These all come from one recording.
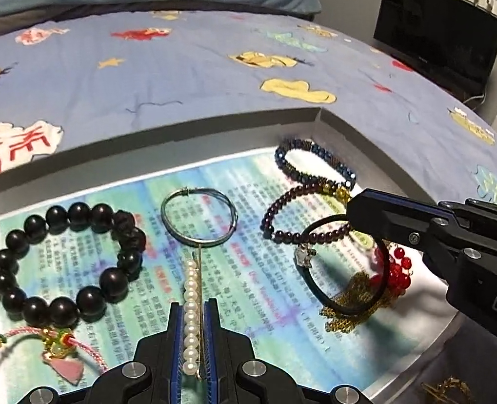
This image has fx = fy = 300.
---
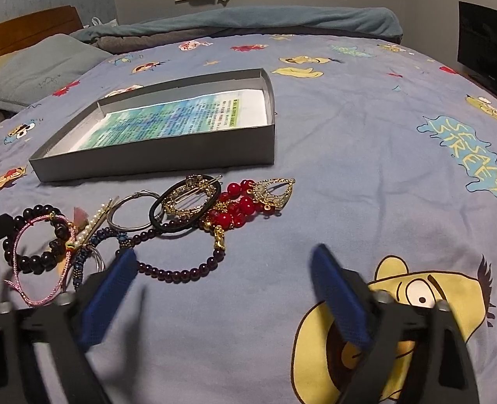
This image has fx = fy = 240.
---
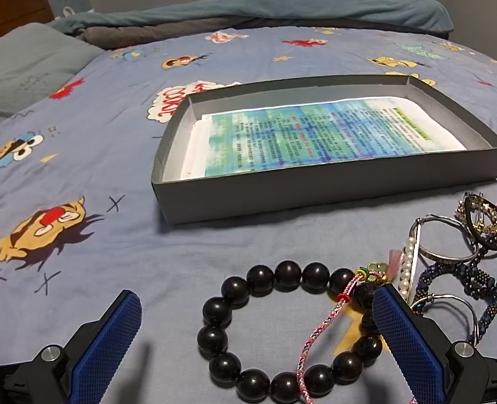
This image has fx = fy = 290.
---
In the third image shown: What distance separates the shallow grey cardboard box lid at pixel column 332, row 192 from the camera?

18.8 centimetres

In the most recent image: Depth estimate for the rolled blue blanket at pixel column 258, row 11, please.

98.3 centimetres

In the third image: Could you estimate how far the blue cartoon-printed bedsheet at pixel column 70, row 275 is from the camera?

15.6 centimetres

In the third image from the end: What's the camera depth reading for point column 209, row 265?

15.7 centimetres

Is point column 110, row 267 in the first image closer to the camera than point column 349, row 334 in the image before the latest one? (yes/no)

no

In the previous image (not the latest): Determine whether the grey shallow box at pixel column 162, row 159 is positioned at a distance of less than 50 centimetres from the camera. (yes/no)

yes

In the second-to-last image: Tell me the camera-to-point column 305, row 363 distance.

9.0 centimetres

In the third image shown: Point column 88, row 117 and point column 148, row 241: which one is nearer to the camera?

point column 148, row 241

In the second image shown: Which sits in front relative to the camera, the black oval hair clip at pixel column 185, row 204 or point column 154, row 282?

point column 154, row 282

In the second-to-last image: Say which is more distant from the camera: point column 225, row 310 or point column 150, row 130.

point column 150, row 130

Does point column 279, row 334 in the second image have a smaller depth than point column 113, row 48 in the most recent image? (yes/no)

yes

